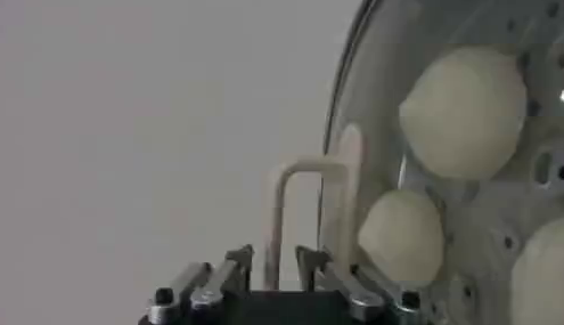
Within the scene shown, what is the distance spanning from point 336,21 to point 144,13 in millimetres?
254

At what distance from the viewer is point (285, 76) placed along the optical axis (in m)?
0.505

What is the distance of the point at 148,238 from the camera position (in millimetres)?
488

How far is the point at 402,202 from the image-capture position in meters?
0.294

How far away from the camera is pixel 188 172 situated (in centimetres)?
49.2

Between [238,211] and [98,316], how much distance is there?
23.3 cm

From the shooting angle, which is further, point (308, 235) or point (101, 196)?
point (308, 235)

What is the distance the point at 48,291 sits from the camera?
18.67 inches

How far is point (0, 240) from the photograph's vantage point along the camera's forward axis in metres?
0.464

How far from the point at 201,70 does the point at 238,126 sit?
88mm

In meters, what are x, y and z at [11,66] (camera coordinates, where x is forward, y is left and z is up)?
(0.455, 0.345, 0.122)

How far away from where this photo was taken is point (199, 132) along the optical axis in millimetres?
491

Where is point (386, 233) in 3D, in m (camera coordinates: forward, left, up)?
(0.287, -0.078, -0.053)

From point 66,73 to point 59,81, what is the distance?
0.53 inches

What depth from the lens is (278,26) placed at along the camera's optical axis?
1.640 ft

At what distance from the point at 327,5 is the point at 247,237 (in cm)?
33.1

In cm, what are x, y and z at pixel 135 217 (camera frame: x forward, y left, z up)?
(48.4, 19.4, -7.2)

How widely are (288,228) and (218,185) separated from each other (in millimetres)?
114

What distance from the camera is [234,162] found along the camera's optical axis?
500 mm

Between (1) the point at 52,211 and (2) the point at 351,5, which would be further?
(2) the point at 351,5
